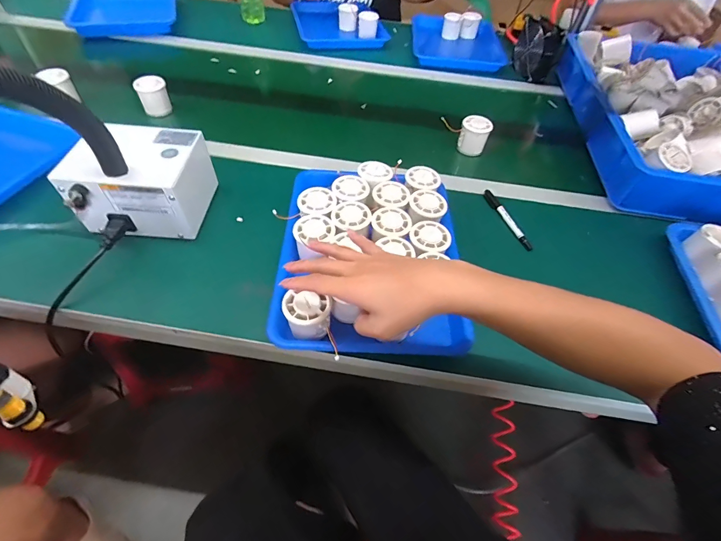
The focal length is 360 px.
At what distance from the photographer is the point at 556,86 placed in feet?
2.988

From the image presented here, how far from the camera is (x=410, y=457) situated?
0.546m

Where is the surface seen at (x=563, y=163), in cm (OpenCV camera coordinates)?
(44.0, -23.2, 78.2)

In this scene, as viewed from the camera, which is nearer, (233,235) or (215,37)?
(233,235)

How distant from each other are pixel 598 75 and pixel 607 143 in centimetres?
23.7

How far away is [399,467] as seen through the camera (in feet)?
1.762

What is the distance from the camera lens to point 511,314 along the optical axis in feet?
1.058

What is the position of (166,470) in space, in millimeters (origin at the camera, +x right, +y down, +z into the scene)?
(-585, 603, 1092)

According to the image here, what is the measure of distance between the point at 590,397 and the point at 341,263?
33.9 centimetres

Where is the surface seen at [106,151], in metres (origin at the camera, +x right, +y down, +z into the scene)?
(-0.312, -0.146, 0.444)

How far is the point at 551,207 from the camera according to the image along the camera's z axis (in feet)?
2.053

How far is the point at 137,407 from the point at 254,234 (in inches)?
32.29

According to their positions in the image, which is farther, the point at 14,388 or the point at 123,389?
the point at 123,389

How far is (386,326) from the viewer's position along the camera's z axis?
1.138 feet

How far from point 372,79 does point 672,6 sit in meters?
0.853

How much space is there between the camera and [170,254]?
0.539 meters

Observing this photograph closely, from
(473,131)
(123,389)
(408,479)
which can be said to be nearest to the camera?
(408,479)

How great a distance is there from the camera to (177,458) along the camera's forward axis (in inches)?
42.89

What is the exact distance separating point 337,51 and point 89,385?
3.770ft

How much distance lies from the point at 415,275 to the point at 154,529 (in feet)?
3.376

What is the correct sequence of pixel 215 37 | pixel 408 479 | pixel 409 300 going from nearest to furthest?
1. pixel 409 300
2. pixel 408 479
3. pixel 215 37

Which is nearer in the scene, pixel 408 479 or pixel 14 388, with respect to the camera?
pixel 14 388

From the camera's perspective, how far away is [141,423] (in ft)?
3.530
